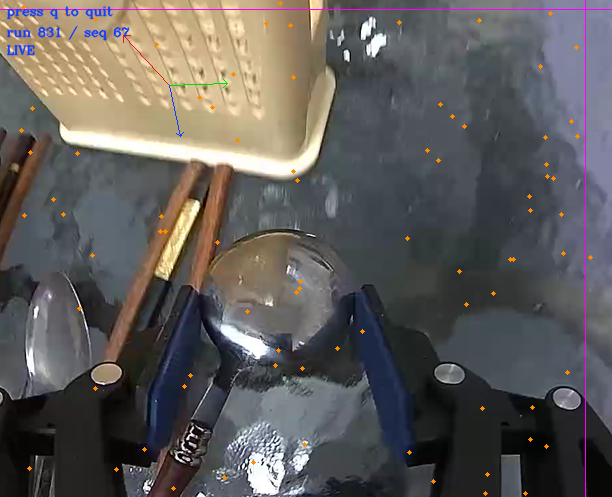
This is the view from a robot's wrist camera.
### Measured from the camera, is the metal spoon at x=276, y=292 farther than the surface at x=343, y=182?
no

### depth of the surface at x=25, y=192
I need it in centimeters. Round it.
about 16 cm

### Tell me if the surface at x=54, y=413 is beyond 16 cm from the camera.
no

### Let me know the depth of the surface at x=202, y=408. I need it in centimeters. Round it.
about 13 cm

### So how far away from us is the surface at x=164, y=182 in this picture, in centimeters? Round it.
about 16 cm

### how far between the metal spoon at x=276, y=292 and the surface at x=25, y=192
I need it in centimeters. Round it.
about 14 cm

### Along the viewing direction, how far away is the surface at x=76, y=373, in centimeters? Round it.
about 12 cm

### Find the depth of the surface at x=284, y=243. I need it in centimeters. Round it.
about 12 cm

